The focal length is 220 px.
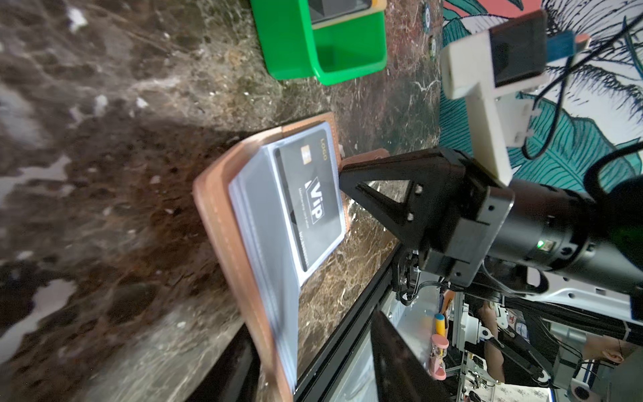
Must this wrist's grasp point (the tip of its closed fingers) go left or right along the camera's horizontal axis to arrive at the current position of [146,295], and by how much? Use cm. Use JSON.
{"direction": "left", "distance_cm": 7.0}

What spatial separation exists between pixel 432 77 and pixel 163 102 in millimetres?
489

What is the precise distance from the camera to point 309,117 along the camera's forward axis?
0.17 m

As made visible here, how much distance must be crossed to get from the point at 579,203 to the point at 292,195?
18.4cm

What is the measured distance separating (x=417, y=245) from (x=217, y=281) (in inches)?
5.50

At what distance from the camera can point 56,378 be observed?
7.6 cm

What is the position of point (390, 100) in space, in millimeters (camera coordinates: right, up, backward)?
(97, 112, -289)

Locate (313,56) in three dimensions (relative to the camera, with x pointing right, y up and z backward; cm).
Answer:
(0.0, 5.9, -10.4)

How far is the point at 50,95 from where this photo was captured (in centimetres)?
7.0

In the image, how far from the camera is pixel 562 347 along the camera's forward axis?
0.57 meters

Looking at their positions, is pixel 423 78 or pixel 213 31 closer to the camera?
pixel 213 31

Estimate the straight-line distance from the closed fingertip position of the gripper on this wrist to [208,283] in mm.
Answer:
58

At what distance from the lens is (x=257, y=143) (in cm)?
12.4

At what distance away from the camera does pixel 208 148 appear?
0.362 ft

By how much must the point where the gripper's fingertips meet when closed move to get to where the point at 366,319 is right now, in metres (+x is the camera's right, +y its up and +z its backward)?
(0.066, -0.097, -0.191)

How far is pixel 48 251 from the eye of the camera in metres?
0.07

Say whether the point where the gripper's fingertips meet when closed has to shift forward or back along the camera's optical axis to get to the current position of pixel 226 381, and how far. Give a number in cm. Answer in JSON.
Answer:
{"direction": "back", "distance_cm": 3.2}

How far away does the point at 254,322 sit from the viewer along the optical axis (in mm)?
76

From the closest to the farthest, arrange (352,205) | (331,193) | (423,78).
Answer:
(331,193) < (352,205) < (423,78)

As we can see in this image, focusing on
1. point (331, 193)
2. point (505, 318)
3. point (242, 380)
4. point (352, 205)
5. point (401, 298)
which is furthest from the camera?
point (505, 318)

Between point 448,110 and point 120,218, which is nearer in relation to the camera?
point 120,218

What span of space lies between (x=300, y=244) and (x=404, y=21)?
1.038ft

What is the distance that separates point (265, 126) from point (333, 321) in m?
0.18

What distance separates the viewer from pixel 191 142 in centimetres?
10.4

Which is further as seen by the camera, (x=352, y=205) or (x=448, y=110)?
(x=448, y=110)

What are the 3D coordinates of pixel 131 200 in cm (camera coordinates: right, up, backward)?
(-7.2, -0.2, -8.8)

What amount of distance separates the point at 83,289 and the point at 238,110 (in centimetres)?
9.4
